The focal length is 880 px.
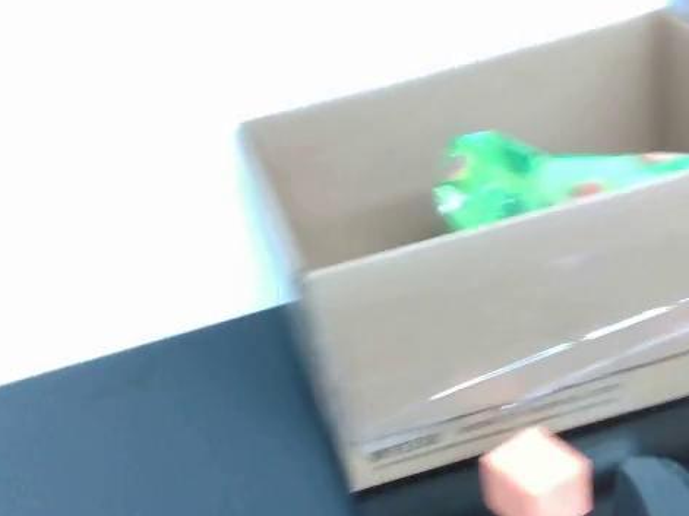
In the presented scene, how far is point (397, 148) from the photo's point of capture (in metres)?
0.63

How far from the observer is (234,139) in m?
0.60

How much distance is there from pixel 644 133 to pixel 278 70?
0.28 metres

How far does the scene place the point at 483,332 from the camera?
45.2 centimetres

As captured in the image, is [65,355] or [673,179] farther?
[65,355]

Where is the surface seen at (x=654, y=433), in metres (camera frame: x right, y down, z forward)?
(0.175, 0.100, 0.502)

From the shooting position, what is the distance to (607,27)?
63.2 cm

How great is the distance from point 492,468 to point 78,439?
0.28 metres

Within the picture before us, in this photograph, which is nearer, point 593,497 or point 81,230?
point 593,497

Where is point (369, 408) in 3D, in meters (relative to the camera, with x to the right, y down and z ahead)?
(0.013, 0.079, 0.460)

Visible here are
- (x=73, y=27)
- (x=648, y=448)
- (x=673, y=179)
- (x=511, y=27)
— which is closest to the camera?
(x=673, y=179)

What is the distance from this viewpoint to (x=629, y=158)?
50.9 cm

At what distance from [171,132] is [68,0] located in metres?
0.11

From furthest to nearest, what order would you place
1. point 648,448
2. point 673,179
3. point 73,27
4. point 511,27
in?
point 511,27, point 73,27, point 648,448, point 673,179

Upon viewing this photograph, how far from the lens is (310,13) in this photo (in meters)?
0.61

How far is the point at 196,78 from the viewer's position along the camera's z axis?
60.9 centimetres

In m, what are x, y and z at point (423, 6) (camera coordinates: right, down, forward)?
(0.055, -0.176, 0.632)

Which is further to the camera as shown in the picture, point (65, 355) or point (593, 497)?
point (65, 355)

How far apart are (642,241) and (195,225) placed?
0.33 metres

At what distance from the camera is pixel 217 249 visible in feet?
2.17

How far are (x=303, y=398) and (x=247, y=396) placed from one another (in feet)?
0.13

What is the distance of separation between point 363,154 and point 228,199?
0.344 feet

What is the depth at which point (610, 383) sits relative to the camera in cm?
49.9
